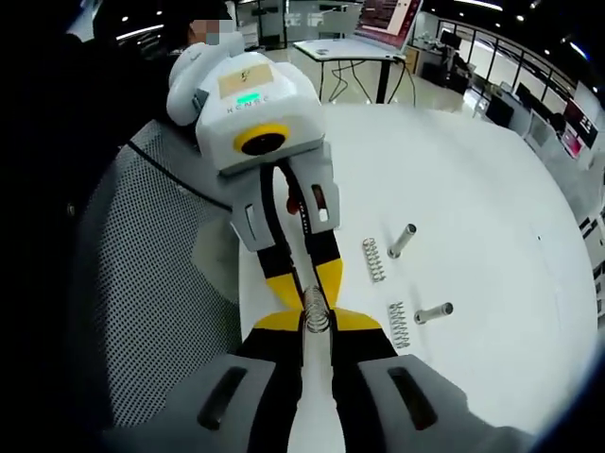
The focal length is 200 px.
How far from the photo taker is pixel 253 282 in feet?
0.724

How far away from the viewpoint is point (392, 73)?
9.081 feet

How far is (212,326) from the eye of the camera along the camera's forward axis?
18.9 centimetres

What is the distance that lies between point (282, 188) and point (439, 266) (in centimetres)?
25.0

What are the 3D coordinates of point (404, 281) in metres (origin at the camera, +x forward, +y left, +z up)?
(0.211, -0.112, -0.068)

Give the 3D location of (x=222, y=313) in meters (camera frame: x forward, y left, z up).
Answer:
(0.211, 0.106, -0.110)

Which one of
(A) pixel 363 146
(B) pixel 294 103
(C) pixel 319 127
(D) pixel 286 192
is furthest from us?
(A) pixel 363 146

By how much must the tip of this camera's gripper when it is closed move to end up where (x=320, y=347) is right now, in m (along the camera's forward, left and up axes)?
(0.051, -0.008, -0.065)

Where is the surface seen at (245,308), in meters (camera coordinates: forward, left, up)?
(0.204, 0.072, -0.095)

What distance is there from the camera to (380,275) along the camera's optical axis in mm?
216

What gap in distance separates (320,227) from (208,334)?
0.175 meters

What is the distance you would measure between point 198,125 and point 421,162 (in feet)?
1.224

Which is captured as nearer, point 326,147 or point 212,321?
point 326,147

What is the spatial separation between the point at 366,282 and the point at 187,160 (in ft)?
0.831

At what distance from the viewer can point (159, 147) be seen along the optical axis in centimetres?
16.4

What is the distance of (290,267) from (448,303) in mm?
145

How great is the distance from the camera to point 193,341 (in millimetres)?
157

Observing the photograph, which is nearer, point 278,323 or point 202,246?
point 278,323

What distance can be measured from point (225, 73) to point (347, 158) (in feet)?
0.932

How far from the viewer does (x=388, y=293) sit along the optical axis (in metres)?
0.205

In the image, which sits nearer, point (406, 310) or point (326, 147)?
point (326, 147)

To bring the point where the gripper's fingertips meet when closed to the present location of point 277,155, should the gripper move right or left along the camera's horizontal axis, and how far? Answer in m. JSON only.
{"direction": "left", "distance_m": 0.025}

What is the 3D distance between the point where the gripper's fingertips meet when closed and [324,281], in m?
0.030

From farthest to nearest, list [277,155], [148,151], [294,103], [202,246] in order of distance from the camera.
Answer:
[202,246]
[148,151]
[277,155]
[294,103]

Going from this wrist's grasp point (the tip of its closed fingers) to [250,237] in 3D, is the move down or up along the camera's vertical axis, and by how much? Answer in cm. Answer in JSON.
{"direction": "up", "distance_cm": 5.2}

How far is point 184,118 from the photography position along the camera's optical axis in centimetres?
8.3

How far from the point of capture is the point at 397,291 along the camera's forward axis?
0.673ft
